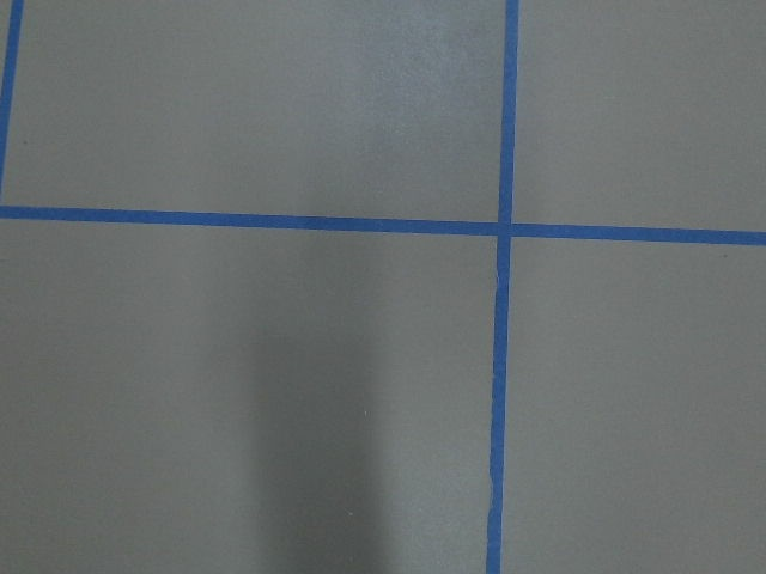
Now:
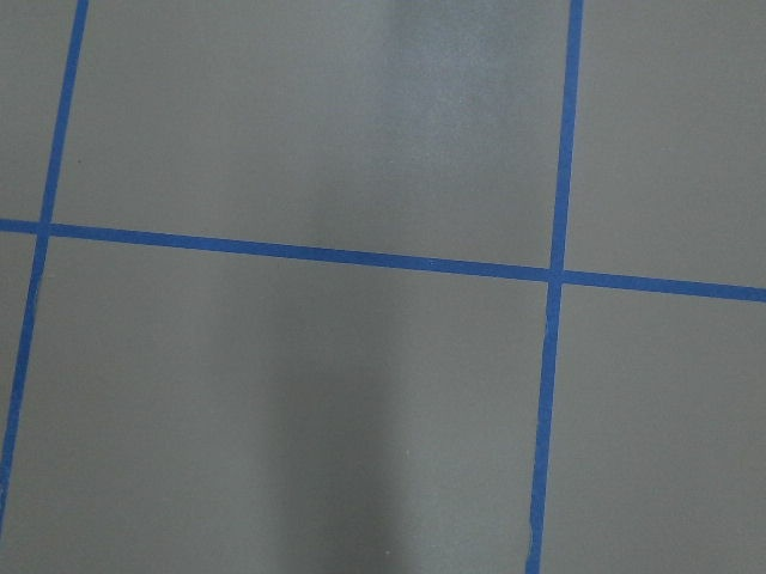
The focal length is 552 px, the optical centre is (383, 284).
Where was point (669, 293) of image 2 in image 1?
[617, 240]
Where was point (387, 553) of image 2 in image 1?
[351, 512]
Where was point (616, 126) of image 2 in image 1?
[558, 77]
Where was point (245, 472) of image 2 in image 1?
[208, 441]
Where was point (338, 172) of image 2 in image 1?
[284, 139]
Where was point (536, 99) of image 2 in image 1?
[478, 55]
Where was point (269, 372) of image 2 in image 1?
[226, 341]
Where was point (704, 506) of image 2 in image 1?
[660, 447]
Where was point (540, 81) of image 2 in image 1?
[480, 37]
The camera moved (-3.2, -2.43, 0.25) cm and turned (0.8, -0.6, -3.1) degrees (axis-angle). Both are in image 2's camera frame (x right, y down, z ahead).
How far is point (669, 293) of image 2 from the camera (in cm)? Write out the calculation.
Same point in image 1: (617, 240)
Lens distortion: small
With the camera's turn undone = (617, 240) rotated by (-0.8, 0.6, 3.1) degrees = (625, 260)
Disparity in x = 625 - 669 = -44 px
Pixels from centre = 625 - 383 = 242 px
Depth = (focal length * move right - pixels from centre * move ahead) / disparity = (552 * (-3.2) - 242 * 0.25) / (-44) = (-1766.4 - 60.5) / (-44) = -1826.9 / (-44) = 41.5 cm
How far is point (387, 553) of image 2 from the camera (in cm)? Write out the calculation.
Same point in image 1: (351, 512)
Lens distortion: small
With the camera's turn undone = (351, 512) rotated by (-0.8, 0.6, 3.1) degrees = (344, 519)
Disparity in x = 344 - 387 = -43 px
Pixels from centre = 344 - 383 = -39 px
Depth = (focal length * move right - pixels from centre * move ahead) / disparity = (552 * (-3.2) - (-39) * 0.25) / (-43) = (-1766.4 - (-9.75)) / (-43) = -1756.65 / (-43) = 40.9 cm
